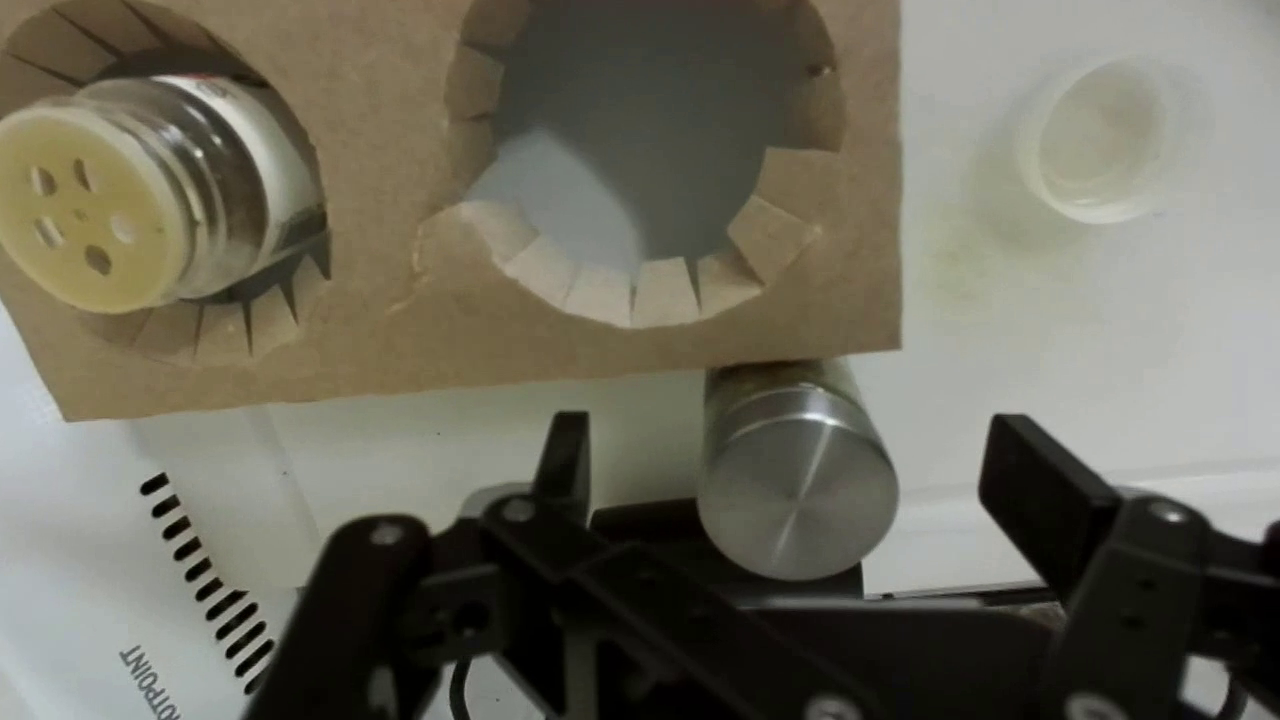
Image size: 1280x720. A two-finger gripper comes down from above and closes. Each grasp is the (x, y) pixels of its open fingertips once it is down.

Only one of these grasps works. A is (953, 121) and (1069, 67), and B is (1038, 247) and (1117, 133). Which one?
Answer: B

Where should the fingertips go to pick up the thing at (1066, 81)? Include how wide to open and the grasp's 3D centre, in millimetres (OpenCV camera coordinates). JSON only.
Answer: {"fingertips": [[978, 197], [1091, 148]], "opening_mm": 32, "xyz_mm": [114, -56, 215]}

